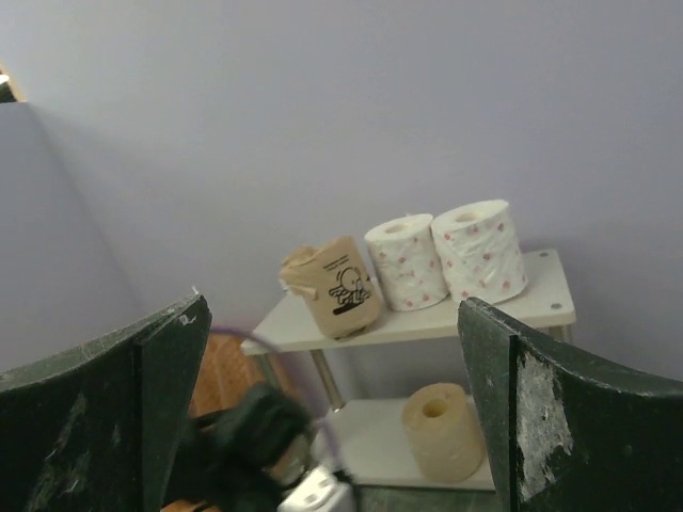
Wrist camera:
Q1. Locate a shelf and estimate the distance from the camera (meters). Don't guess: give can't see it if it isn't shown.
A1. (406, 325), 0.59 meters

